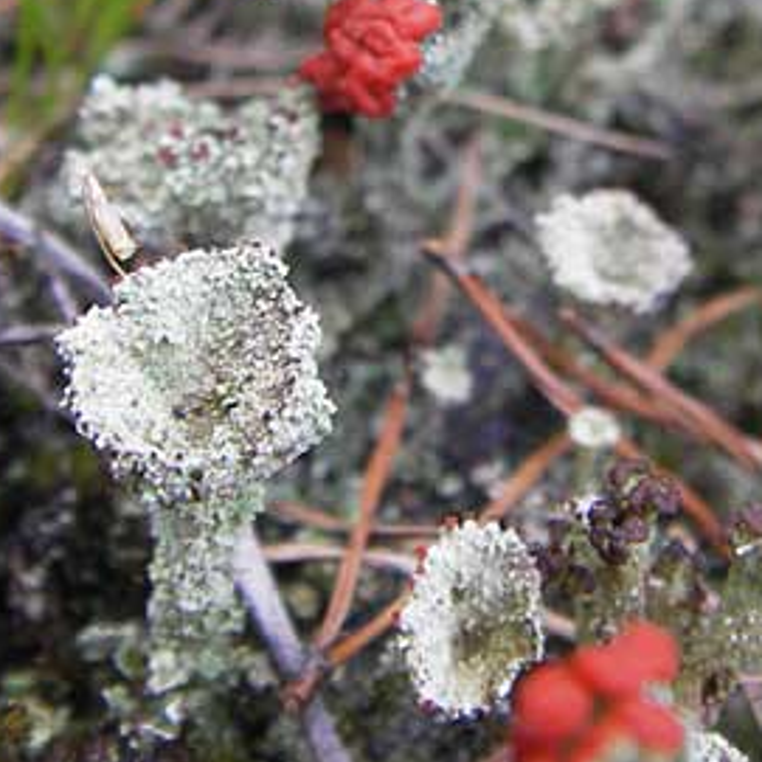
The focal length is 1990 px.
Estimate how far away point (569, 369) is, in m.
0.107
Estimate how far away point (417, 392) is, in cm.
10.8
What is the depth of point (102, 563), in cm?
10.0
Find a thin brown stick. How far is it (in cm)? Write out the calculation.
Pixel: (366, 515)
Edges: (321, 650), (406, 378)
Size in pixels = sqrt((406 - 321)^2 + (650 - 378)^2) = 285 px
Real size: about 1.5 cm
Depth = focal length * real size / size in pixels = 1990 * 1.5 / 285 = 10.5 cm
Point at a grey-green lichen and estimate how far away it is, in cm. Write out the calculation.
Pixel: (201, 425)
Edges: (172, 718), (206, 251)
Size in pixels = sqrt((206 - 172)^2 + (718 - 251)^2) = 468 px
Real size: about 2.0 cm
Depth = focal length * real size / size in pixels = 1990 * 2.0 / 468 = 8.5 cm
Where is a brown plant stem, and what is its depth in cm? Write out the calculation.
Pixel: (558, 125)
Edges: (445, 94), (670, 156)
Size in pixels = sqrt((670 - 445)^2 + (156 - 94)^2) = 233 px
Real size: about 1.4 cm
Depth = focal length * real size / size in pixels = 1990 * 1.4 / 233 = 12.0 cm
